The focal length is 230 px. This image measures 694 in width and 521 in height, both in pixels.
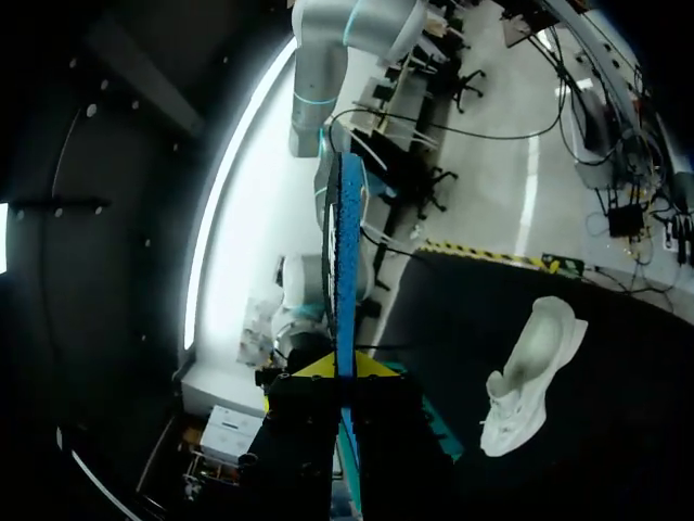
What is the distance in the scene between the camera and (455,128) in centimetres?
209.5

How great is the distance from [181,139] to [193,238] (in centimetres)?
132.9

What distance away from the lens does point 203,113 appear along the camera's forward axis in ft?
6.76

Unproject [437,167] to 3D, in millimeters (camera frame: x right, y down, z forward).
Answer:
(1023, -1123, 2295)

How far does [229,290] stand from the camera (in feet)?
9.79

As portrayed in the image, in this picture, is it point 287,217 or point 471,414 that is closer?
point 471,414

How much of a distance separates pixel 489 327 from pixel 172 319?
3.85m

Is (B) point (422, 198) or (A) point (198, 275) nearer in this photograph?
(B) point (422, 198)

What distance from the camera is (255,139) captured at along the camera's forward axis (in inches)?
104.94

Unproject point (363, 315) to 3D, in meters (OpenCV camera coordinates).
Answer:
(0.209, 0.633, 2.918)

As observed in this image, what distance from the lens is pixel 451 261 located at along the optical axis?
0.64 m

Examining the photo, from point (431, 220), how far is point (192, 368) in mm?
4124

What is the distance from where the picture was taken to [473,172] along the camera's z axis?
67.13 inches

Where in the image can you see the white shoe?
(531, 375)

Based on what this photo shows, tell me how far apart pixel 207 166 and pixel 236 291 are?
178.3 centimetres

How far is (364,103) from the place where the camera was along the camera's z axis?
2670mm

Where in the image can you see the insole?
(345, 262)

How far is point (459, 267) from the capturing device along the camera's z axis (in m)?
0.59

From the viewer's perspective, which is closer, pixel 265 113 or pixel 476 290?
pixel 476 290
